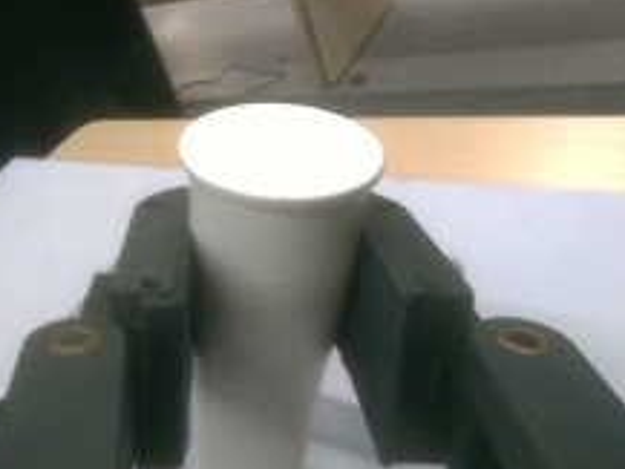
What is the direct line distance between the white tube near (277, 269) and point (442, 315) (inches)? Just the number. 0.8
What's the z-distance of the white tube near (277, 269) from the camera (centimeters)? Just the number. 8.0
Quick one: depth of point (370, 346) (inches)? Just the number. 3.3
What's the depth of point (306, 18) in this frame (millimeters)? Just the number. 1685
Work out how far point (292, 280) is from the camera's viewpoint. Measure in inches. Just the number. 3.2
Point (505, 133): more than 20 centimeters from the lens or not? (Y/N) Y
